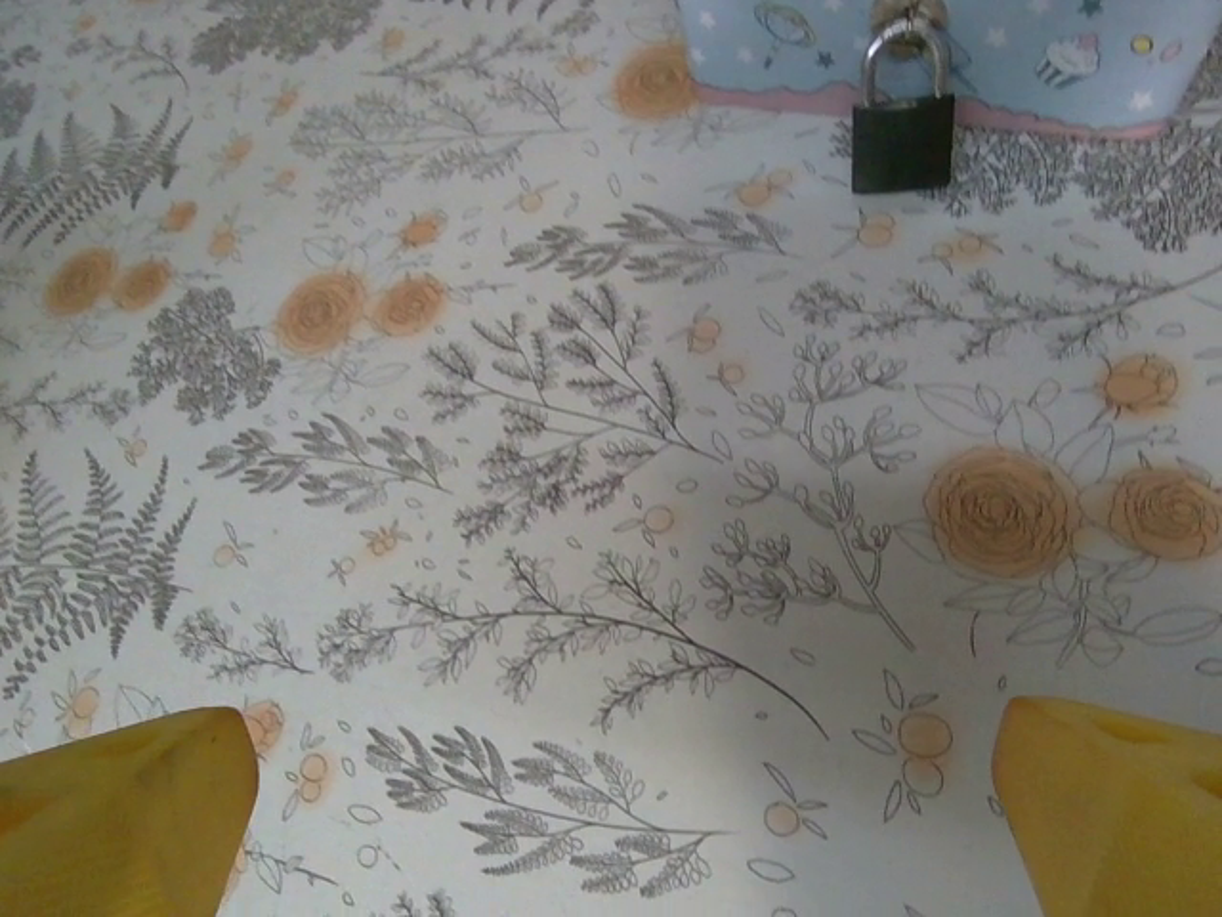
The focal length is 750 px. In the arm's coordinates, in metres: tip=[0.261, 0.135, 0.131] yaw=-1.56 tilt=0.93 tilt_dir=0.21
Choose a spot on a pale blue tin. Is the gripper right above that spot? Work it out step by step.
Pale blue tin: pixel (764, 37)
Spot straight below the gripper: (739, 788)
Gap right in the image ~ 0.037 m
Gap up in the image ~ 0.239 m
Image right, in the arm's axes = (cos(yaw), sin(yaw)) = (cos(-1.56), sin(-1.56)) = (0.011, -1.000)
Image up, in the arm's axes = (-sin(yaw), cos(yaw)) = (1.000, 0.011)
Move = gap right * image right + gap up * image up = 0.037 * (0.011, -1.000) + 0.239 * (1.000, 0.011) = (0.239, -0.034) m
New position = tip + move = (0.261, 0.135) + (0.239, -0.034) = (0.500, 0.101) m
Distance to move = sqrt(0.239**2 + (-0.034)**2) = 0.241 m
Lined up (within 0.02 m)? 0.241 >= 0.02, so no
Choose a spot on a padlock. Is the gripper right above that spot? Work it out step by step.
Padlock: pixel (904, 125)
Spot straight below the gripper: (739, 788)
Gap right in the image ~ 0.076 m
Gap up in the image ~ 0.195 m
Image right, in the arm's axes = (cos(yaw), sin(yaw)) = (cos(-1.56), sin(-1.56)) = (0.011, -1.000)
Image up, in the arm's axes = (-sin(yaw), cos(yaw)) = (1.000, 0.011)
Move = gap right * image right + gap up * image up = 0.076 * (0.011, -1.000) + 0.195 * (1.000, 0.011) = (0.196, -0.074) m
New position = tip + move = (0.261, 0.135) + (0.196, -0.074) = (0.457, 0.061) m
Distance to move = sqrt(0.196**2 + (-0.074)**2) = 0.210 m
Lined up (within 0.02 m)? 0.210 >= 0.02, so no
